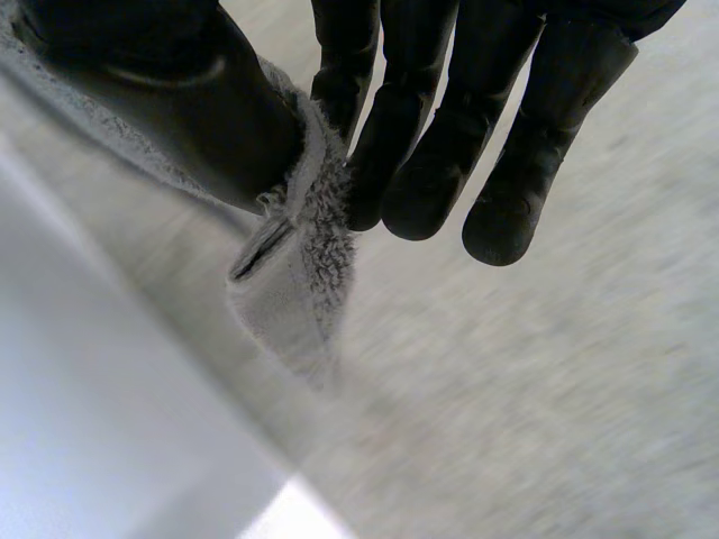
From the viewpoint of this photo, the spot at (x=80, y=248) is 66.3 centimetres away.
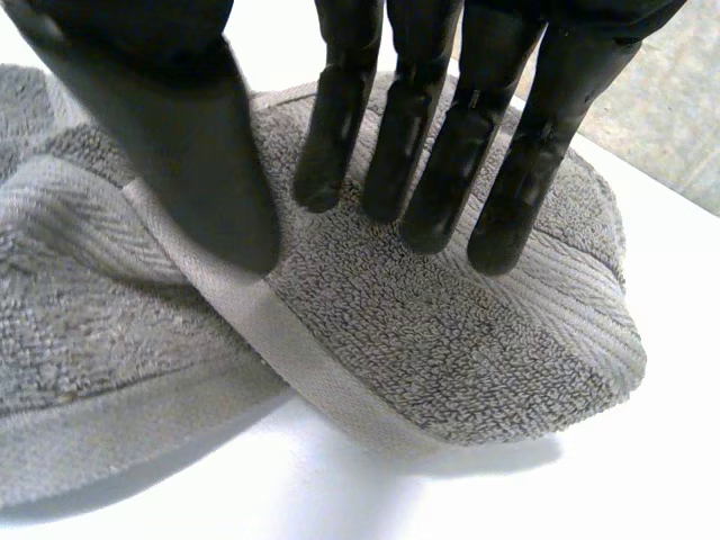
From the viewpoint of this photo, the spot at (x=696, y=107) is 59.2 centimetres away.
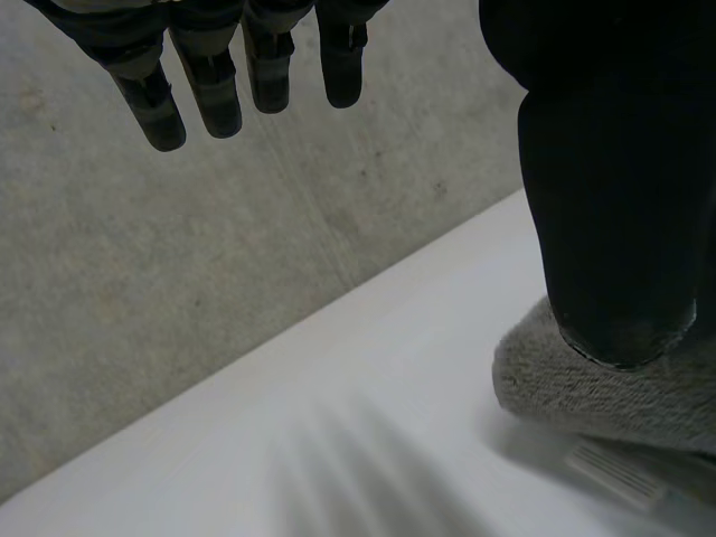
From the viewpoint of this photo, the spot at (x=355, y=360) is 46.8 centimetres away.
